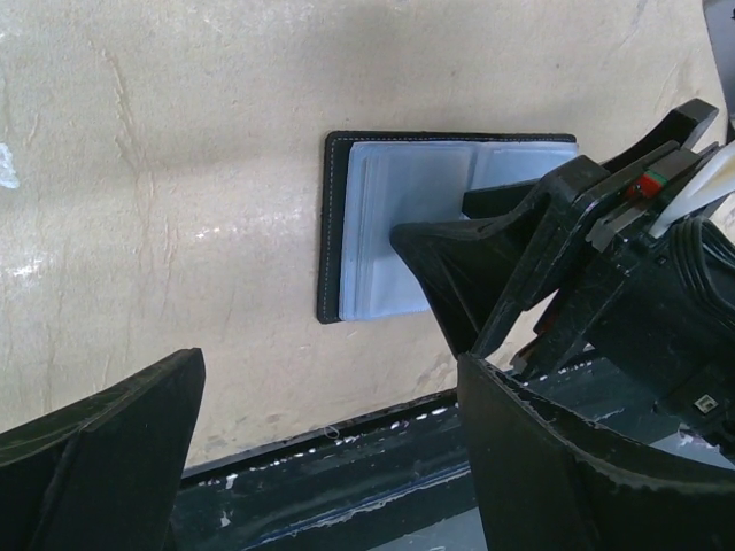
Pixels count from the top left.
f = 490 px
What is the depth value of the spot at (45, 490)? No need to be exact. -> Close to 0.07 m.
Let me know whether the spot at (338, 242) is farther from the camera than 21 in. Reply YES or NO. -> NO
